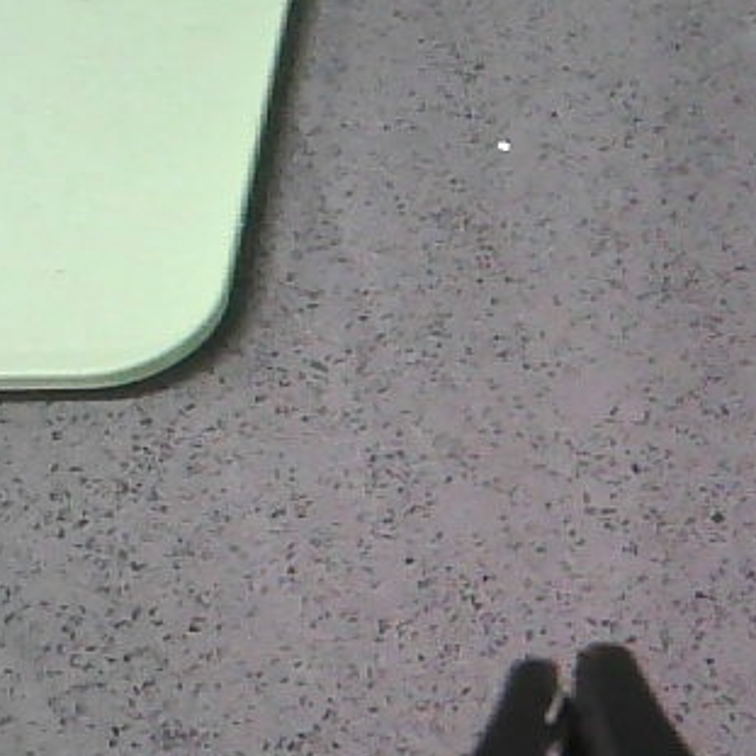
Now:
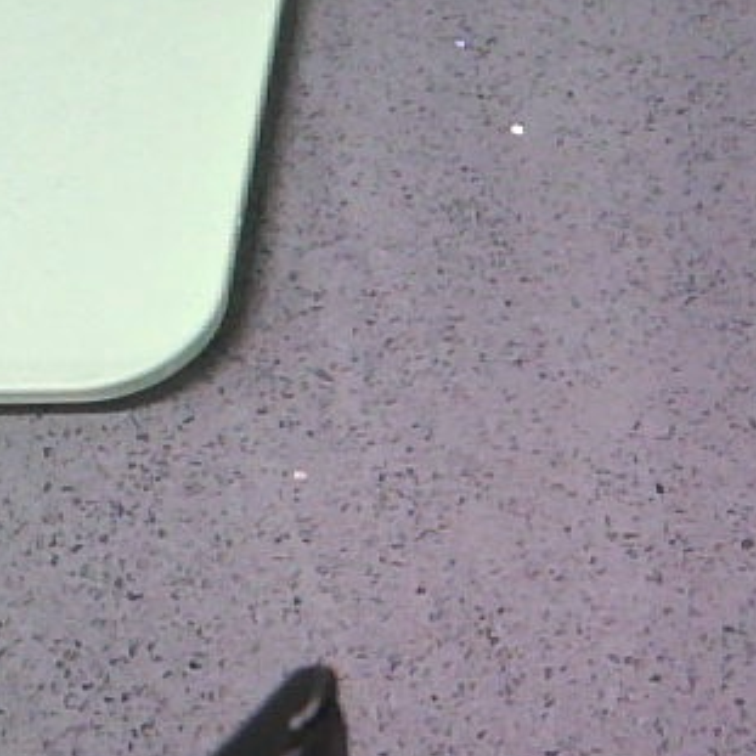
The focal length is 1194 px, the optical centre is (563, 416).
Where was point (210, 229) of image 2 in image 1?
[212, 234]
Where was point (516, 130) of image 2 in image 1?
[503, 146]
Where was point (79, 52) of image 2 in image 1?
[89, 75]
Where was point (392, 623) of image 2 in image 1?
[382, 590]
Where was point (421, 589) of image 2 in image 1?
[410, 559]
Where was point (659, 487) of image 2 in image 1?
[636, 467]
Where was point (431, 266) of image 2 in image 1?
[421, 267]
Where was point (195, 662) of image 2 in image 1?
[194, 625]
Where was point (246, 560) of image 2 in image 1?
[244, 533]
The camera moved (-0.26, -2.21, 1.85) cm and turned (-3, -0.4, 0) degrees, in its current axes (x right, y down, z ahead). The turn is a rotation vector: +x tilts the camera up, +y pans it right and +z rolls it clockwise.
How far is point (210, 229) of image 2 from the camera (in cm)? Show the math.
Match in image 1: (212, 234)
Lens distortion: small
With the camera's turn undone = (212, 234) rotated by (3, 0.4, 0) degrees = (218, 170)
Shift in y = 170 - 229 = -59 px
Pixels from centre = 170 - 416 = -246 px
Depth = (focal length * move down - pixels from centre * move ahead) / shift = (1194 * (-2.21) - (-246) * 1.85) / (-59) = (-2638.74 - (-455.1)) / (-59) = -2183.64 / (-59) = 37.0 cm
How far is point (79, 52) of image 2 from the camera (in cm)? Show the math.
Match in image 1: (89, 75)
Lens distortion: small
With the camera's turn undone = (89, 75) rotated by (3, 0.4, 0) degrees = (91, 7)
Shift in y = 7 - 52 = -45 px
Pixels from centre = 7 - 416 = -409 px
Depth = (focal length * move down - pixels from centre * move ahead) / shift = (1194 * (-2.21) - (-409) * 1.85) / (-45) = (-2638.74 - (-756.65)) / (-45) = -1882.09 / (-45) = 41.8 cm
